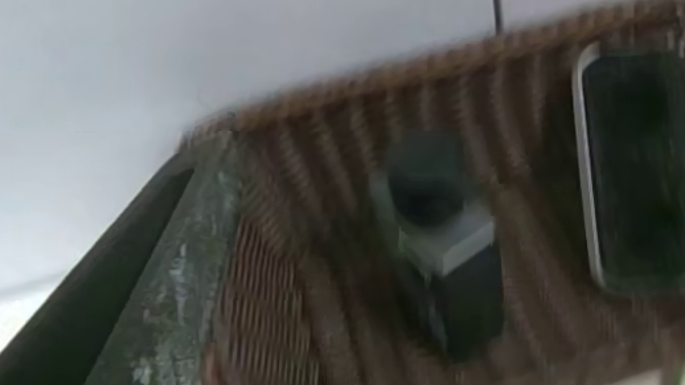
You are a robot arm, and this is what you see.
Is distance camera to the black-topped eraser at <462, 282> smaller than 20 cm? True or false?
False.
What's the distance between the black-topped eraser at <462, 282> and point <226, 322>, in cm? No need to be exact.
11 cm.
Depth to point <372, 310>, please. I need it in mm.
483 mm.
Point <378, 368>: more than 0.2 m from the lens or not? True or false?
True.
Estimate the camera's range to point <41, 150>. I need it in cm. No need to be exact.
48 cm.
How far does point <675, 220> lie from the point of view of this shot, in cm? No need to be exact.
42 cm.
